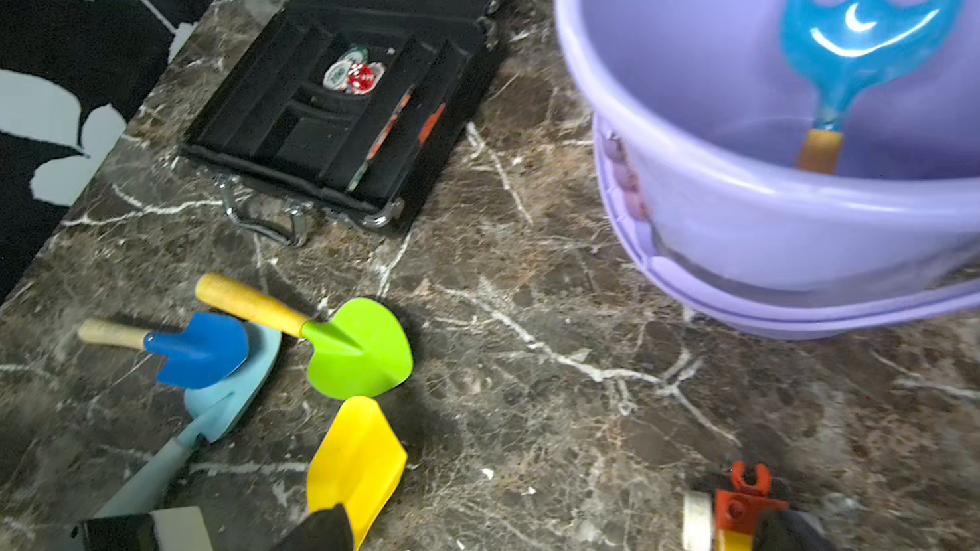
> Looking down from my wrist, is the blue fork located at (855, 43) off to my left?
nope
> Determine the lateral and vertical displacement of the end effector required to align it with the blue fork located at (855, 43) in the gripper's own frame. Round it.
right: 15 cm; up: 8 cm
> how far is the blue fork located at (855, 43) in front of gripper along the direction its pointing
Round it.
17 cm
